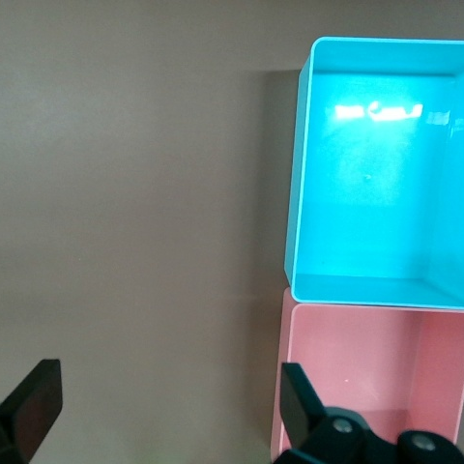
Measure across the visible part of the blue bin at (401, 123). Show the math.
Real span ≈ 31.9 cm
Opposite edges: (390, 304), (402, 40)
Span in the image = √((402 - 390)² + (304 - 40)²) = 264 px
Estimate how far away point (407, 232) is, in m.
0.557
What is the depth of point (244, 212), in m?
0.557
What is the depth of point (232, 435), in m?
0.624
